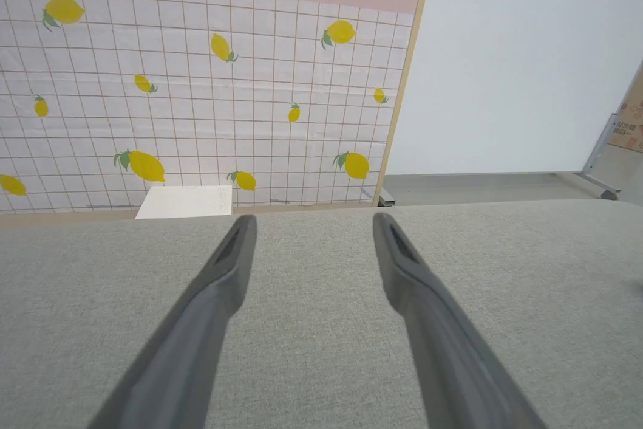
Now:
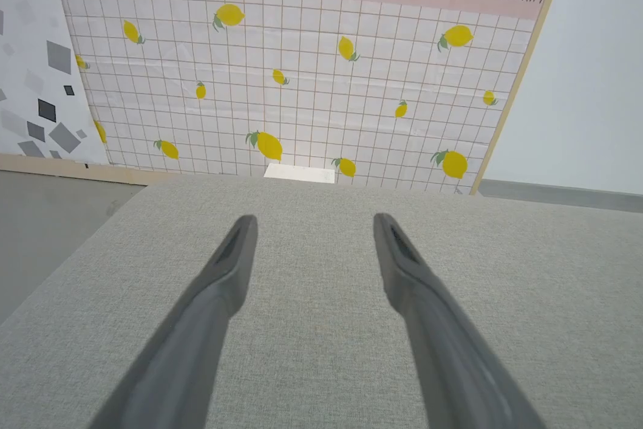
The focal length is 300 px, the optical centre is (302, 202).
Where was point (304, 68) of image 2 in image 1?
[174, 72]
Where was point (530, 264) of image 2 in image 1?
hidden
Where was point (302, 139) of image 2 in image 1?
[186, 155]
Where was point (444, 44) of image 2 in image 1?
[327, 41]
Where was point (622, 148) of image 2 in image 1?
[500, 133]
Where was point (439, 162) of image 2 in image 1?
[341, 165]
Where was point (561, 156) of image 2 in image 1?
[451, 146]
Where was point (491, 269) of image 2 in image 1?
[400, 323]
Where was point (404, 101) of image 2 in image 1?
[295, 104]
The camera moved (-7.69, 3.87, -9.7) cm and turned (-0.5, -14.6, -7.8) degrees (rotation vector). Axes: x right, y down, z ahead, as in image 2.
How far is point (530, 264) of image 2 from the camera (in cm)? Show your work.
Match in image 1: hidden, so can't triangulate
Depth by eye ≈ 32.2 cm
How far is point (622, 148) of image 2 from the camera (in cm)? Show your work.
Match in image 1: (500, 133)
Lens distortion: too large to triangulate
Depth by eye ≈ 105.0 cm
